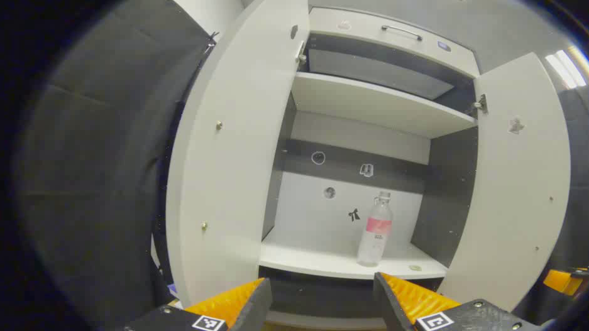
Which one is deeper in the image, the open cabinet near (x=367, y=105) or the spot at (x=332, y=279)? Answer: the spot at (x=332, y=279)
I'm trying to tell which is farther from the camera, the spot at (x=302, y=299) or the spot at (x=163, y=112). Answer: the spot at (x=163, y=112)
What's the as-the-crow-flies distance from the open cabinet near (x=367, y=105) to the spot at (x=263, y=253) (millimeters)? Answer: 517 mm
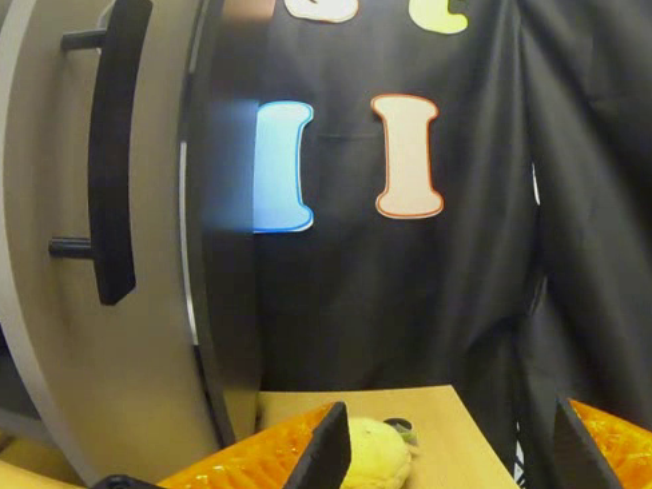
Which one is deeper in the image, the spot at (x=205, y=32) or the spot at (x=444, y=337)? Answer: the spot at (x=444, y=337)
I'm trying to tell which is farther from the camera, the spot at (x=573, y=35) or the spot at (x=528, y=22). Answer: the spot at (x=528, y=22)
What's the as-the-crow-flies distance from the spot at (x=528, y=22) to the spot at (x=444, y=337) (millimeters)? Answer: 977 mm
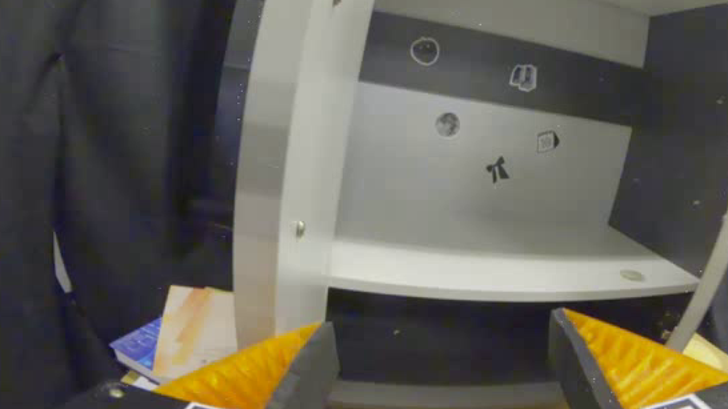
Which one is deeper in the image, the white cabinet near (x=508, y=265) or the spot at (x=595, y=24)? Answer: the spot at (x=595, y=24)
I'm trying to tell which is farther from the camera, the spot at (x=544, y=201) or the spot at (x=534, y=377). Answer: the spot at (x=544, y=201)
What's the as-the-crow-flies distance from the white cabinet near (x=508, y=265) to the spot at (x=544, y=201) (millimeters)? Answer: 256 mm
